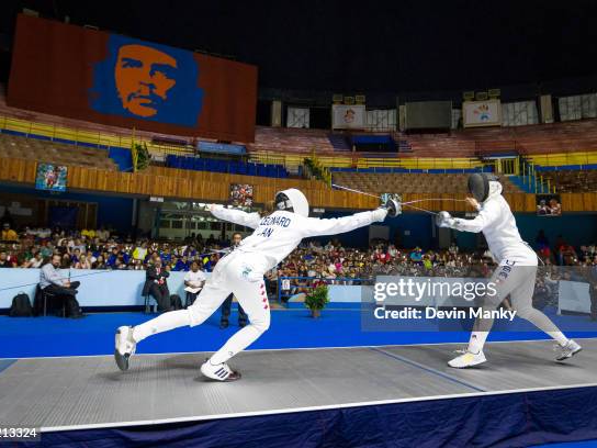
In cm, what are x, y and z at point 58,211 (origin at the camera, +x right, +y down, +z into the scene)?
(-1079, -57, 1677)

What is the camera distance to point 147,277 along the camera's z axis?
888cm

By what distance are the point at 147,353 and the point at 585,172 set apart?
67.7ft

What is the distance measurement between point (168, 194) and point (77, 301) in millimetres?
8491

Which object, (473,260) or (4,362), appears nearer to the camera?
(4,362)

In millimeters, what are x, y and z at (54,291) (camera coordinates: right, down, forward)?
(-5172, 1429, 7893)

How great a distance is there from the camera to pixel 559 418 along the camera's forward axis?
278 cm

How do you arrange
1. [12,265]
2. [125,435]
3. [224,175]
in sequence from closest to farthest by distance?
[125,435] → [12,265] → [224,175]

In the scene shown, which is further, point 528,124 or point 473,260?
point 528,124

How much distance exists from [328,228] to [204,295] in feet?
3.96

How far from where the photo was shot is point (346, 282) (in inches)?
483

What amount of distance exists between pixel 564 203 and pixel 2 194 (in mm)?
24111

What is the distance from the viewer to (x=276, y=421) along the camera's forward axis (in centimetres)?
224

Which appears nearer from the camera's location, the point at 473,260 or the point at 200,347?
the point at 200,347

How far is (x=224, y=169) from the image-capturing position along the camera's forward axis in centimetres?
1846

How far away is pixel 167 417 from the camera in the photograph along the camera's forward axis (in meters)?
2.12

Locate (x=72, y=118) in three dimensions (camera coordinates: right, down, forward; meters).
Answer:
(-11.88, -5.58, 19.63)

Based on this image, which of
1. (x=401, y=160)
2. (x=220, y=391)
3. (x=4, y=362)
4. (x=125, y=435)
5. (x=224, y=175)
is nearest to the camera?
(x=125, y=435)

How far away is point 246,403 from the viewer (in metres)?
2.39

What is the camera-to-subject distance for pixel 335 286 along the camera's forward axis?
11720 mm

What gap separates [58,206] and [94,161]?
9.36ft

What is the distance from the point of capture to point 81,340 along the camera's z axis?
17.4 feet

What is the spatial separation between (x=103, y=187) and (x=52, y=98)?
321 inches
